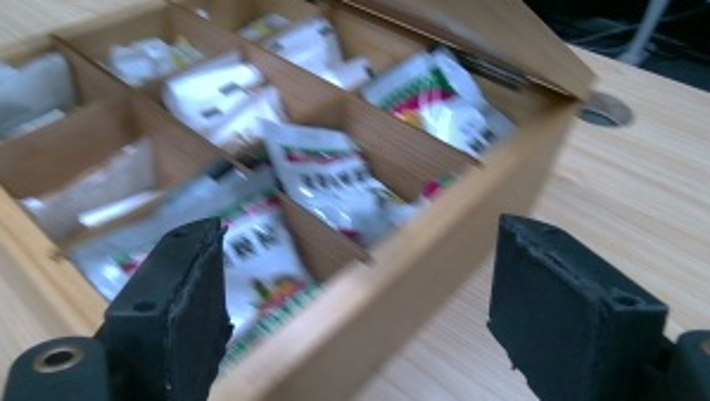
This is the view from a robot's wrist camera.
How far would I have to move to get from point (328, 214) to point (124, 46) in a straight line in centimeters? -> 18.0 cm
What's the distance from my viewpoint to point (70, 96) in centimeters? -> 25.8 cm
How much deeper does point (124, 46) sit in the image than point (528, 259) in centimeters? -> 19.9 cm
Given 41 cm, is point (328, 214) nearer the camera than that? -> yes
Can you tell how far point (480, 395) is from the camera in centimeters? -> 21.8 cm
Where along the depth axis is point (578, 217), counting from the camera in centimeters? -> 30.4 cm
